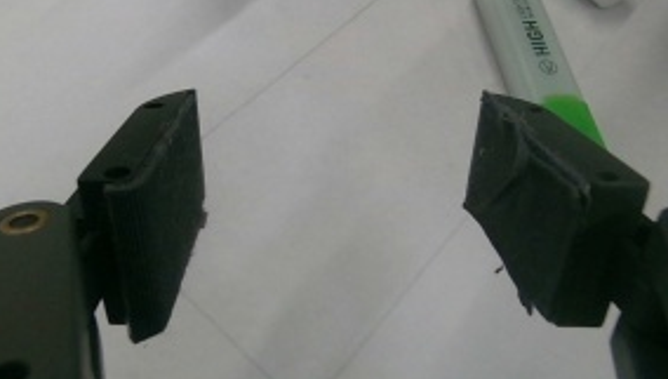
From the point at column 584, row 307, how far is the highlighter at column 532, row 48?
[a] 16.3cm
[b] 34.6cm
a
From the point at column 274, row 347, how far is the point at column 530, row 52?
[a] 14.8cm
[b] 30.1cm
a
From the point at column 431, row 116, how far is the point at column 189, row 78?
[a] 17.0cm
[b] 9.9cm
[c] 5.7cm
b
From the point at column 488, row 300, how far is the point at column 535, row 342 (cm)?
1.8cm
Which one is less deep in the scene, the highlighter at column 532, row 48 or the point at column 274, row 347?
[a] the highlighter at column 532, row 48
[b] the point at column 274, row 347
b
